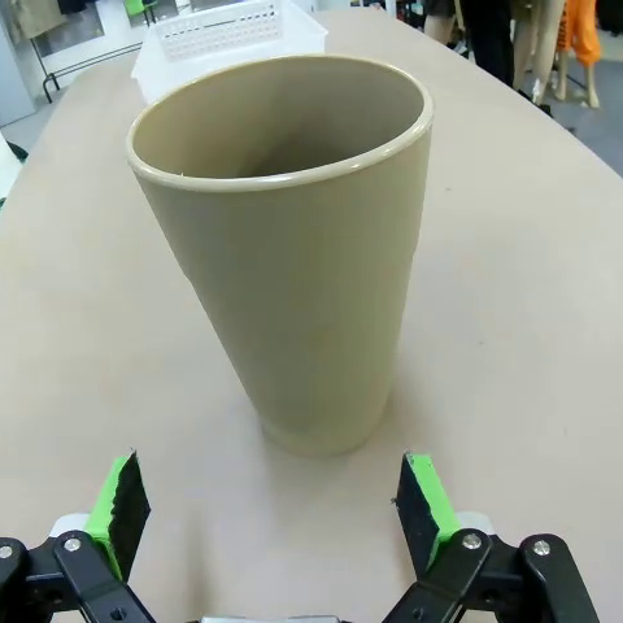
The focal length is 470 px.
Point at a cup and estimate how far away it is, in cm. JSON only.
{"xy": [293, 260], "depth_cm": 11.4}
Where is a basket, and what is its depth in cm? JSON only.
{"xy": [222, 29], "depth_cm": 62.4}
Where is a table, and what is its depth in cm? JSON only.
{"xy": [540, 326], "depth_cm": 24.2}
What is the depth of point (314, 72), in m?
0.15
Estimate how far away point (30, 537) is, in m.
0.21
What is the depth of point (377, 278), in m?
0.13
